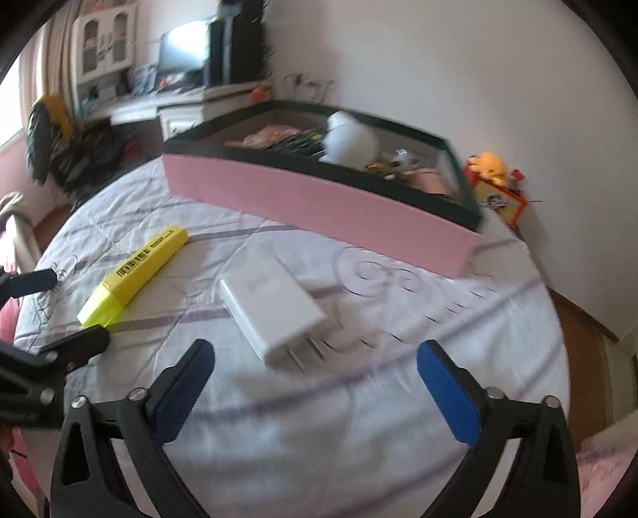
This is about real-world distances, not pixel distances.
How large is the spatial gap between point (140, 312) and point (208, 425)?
81 millimetres

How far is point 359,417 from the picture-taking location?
101mm

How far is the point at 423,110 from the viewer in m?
0.89

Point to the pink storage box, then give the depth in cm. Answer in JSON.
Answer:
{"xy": [319, 199], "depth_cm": 16.6}

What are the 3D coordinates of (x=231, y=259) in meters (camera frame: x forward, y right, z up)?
(0.161, -0.055, 0.009)

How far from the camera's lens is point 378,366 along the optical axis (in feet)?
0.39

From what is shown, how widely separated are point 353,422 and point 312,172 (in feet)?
0.49

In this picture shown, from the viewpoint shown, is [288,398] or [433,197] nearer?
[288,398]

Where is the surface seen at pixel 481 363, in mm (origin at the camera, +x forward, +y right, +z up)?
(121, 106, -57)

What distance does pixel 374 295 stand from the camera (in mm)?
152

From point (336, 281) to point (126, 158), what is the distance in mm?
2398

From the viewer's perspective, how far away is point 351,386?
0.11 m

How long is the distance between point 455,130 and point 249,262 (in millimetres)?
1228

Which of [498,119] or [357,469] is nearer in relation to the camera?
[357,469]

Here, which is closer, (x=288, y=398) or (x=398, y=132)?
(x=288, y=398)

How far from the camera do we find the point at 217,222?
18.4cm

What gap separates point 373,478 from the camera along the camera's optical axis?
0.261 ft

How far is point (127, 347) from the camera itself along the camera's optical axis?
0.351ft

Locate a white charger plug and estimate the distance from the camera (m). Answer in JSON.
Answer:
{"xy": [271, 307], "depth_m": 0.118}
